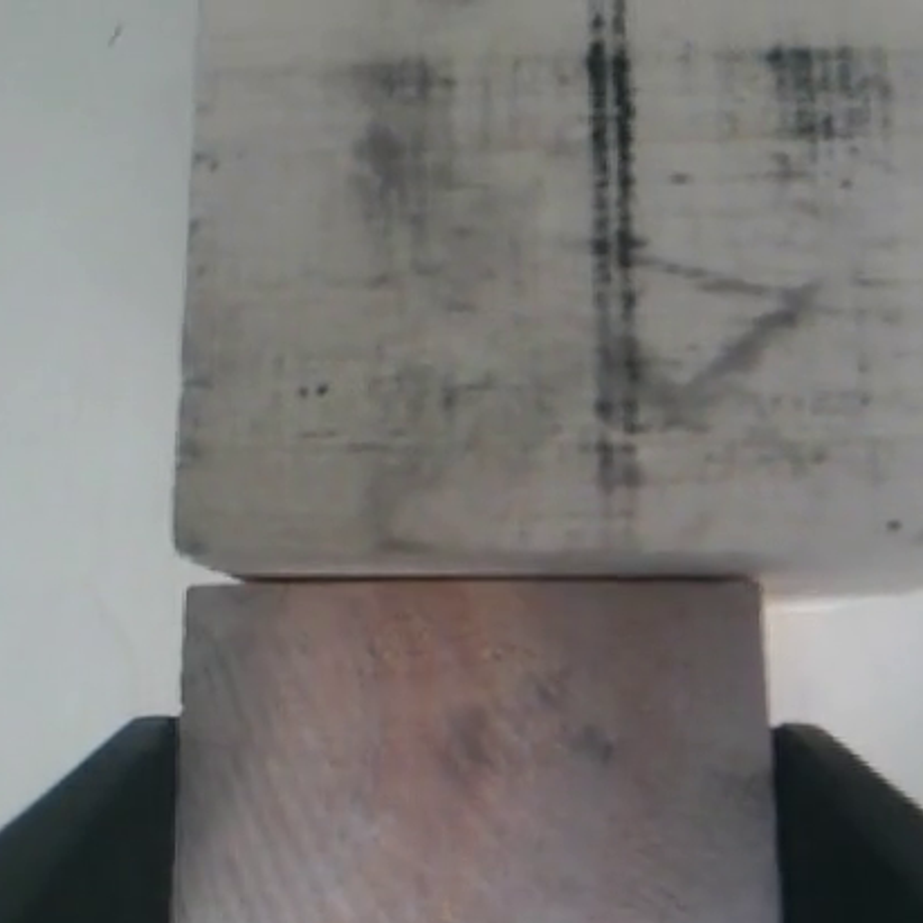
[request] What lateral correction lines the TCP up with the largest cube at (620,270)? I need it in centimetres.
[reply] 1.4 centimetres right
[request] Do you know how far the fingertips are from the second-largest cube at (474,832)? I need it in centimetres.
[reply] around 2.1 centimetres
